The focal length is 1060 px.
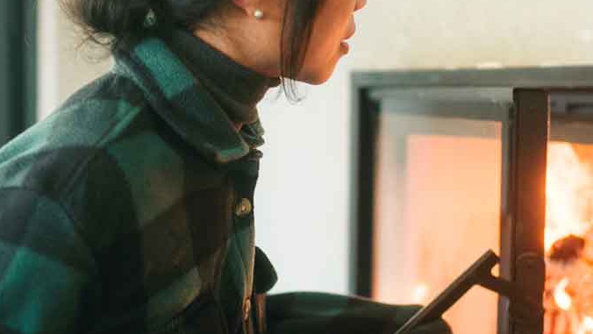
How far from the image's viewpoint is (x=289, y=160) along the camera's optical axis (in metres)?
2.15

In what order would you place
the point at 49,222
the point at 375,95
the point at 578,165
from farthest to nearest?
the point at 375,95 → the point at 578,165 → the point at 49,222

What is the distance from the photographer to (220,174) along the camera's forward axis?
36.6 inches

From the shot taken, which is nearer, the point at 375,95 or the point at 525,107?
the point at 525,107

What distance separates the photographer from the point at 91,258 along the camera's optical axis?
0.77 m

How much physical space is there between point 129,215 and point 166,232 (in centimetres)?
5

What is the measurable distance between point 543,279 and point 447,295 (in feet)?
0.33

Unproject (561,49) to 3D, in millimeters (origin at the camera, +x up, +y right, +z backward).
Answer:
(162, 367, -1485)

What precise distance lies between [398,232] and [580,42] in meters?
0.56

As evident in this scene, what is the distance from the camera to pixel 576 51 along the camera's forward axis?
1.47m

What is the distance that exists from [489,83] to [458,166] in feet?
0.71

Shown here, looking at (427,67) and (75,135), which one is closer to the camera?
(75,135)

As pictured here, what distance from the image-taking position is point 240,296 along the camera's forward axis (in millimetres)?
979

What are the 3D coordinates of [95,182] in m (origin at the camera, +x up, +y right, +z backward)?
(-0.01, -0.15, -0.79)

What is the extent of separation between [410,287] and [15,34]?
4.67ft

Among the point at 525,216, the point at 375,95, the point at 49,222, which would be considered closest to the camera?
the point at 49,222

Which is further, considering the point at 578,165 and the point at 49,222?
the point at 578,165

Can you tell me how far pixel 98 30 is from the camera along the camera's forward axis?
964 millimetres

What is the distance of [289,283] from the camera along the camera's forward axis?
216cm

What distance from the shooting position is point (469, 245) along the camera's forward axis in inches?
69.6

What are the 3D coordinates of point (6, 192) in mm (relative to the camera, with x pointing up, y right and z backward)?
(-19, -212, -767)

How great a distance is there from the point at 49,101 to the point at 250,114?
185cm

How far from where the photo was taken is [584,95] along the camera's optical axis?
1.46 metres
